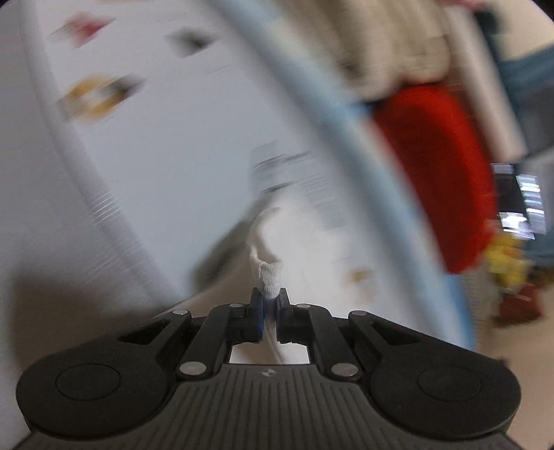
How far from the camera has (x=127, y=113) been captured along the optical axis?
210 millimetres

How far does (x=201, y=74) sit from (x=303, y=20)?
0.442 meters

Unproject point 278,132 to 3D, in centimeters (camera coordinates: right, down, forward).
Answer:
(1.0, -14.3, 34.9)

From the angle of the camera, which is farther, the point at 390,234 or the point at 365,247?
the point at 390,234

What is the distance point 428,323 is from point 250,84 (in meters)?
0.674

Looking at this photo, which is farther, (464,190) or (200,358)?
(464,190)

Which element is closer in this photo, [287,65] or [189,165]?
[189,165]

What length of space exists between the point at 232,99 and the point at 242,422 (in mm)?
346

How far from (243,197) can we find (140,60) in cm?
21.6

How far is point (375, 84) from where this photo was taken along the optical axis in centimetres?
49.9

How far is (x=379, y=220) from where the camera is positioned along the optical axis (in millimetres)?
481

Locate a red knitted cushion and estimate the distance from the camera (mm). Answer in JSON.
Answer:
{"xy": [440, 172], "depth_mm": 555}

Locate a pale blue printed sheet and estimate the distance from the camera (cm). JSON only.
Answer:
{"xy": [166, 166], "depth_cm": 22.7}

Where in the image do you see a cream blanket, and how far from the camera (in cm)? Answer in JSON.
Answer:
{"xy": [391, 52], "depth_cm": 45.7}

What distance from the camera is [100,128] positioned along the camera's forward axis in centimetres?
18.8

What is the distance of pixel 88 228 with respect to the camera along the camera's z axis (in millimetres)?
168

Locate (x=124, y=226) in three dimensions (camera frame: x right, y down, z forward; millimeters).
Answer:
(-121, -5, 189)

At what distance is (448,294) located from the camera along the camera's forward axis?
66.3 centimetres

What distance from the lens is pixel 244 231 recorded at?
267 mm

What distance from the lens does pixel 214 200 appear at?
0.253 metres

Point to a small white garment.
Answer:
[305,242]
